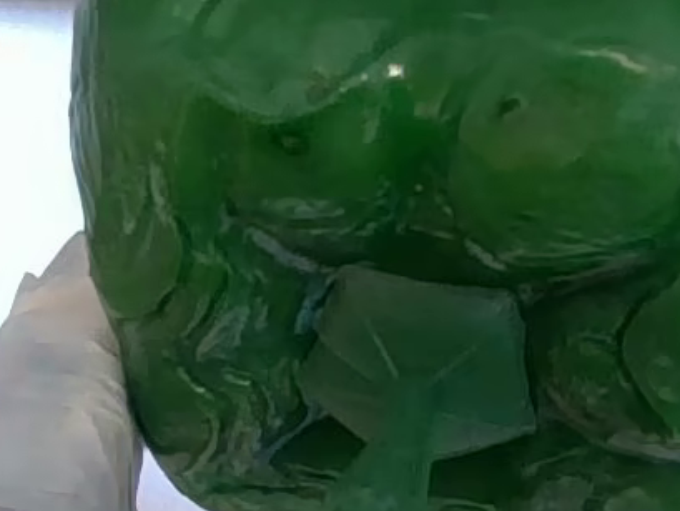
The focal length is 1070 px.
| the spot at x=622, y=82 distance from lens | 0.08 metres |
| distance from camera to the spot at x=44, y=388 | 0.09 metres |
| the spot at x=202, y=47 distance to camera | 0.08 metres |
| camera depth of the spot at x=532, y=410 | 0.09 metres |
